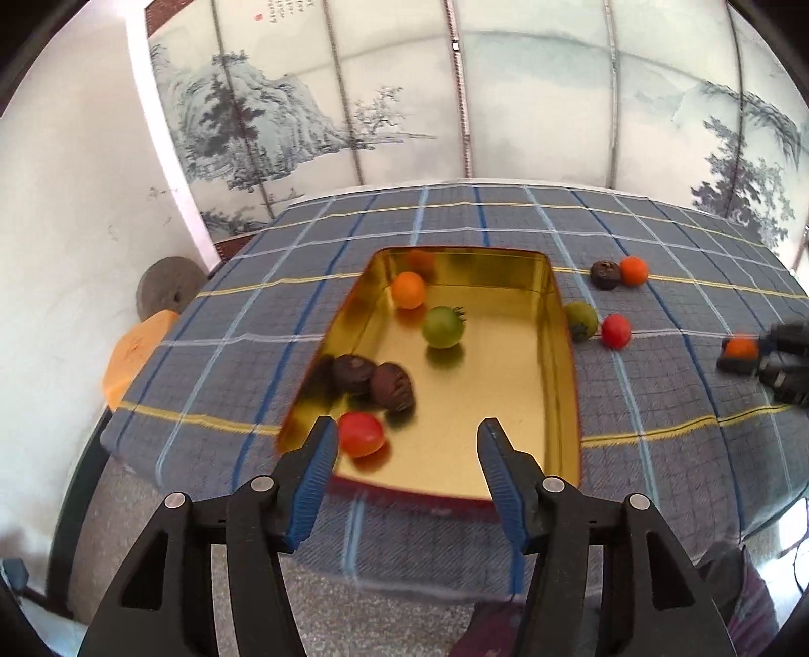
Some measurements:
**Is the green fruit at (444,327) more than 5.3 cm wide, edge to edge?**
No.

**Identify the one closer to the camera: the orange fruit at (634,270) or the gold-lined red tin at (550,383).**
The gold-lined red tin.

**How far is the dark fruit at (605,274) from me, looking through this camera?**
29.0 cm.

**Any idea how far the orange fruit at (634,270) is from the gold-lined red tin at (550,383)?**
19.5 cm.

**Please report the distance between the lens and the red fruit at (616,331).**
22.6 cm.

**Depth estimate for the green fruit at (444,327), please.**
25.0 cm.

